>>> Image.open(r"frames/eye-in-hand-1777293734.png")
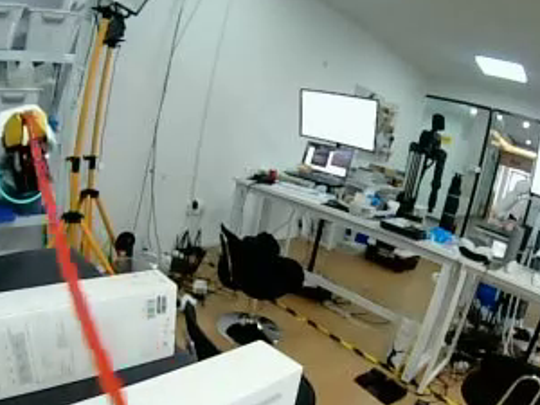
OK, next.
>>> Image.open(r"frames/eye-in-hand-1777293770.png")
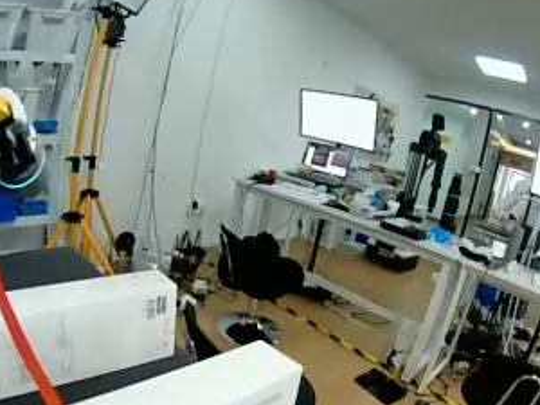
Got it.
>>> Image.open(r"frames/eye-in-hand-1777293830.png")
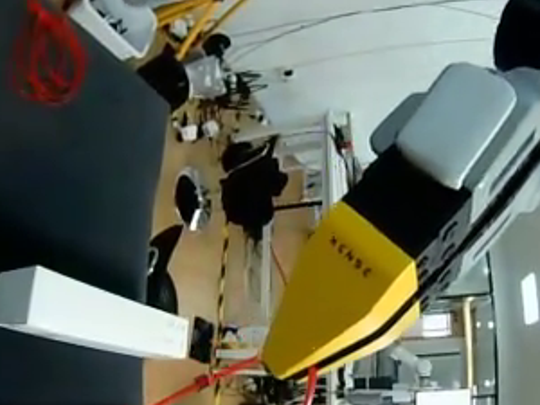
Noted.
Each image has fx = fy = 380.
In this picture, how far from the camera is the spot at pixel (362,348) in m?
The camera is 0.1 m from the spot at pixel (362,348).
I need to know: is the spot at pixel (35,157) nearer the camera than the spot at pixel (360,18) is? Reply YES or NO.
YES.
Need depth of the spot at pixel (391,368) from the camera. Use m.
About 3.1 m from the camera.
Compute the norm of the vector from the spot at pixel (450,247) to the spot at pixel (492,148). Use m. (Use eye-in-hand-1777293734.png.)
They're about 4.3 m apart.
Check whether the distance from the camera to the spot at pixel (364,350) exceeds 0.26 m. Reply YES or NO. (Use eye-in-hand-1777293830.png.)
NO.
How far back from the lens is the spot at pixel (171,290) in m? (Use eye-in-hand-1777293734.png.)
The depth is 0.5 m.
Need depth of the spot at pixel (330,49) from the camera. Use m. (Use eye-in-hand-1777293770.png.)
I'd estimate 3.9 m.
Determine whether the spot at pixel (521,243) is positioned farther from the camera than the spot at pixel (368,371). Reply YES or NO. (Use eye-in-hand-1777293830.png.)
YES.
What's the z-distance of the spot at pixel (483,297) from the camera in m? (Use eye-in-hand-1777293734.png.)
The spot at pixel (483,297) sits about 2.9 m away.
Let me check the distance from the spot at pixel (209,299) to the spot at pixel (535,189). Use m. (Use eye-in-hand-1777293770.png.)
Roughly 2.1 m.
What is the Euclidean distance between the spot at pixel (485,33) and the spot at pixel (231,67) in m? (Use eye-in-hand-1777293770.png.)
Just about 2.5 m.
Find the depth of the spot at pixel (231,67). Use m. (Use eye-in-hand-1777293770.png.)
Estimated at 3.0 m.
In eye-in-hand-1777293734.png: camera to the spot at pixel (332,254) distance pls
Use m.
Approximately 3.9 m.
